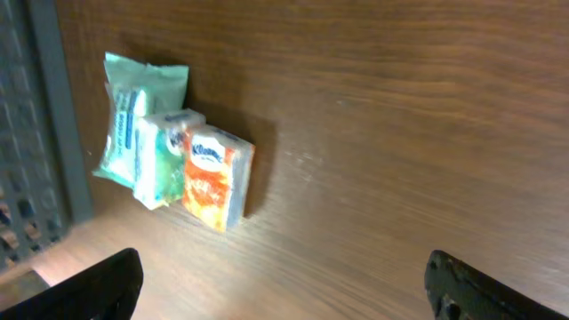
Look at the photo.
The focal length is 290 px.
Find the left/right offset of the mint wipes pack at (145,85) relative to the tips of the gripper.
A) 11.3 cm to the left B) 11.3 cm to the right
A
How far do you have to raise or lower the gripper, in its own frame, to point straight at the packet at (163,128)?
0.3 cm up
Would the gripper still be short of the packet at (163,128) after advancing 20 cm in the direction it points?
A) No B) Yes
A
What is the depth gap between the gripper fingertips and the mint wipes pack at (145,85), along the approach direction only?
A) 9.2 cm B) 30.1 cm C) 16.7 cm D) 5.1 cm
C
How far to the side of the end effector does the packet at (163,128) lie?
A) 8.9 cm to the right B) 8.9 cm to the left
B
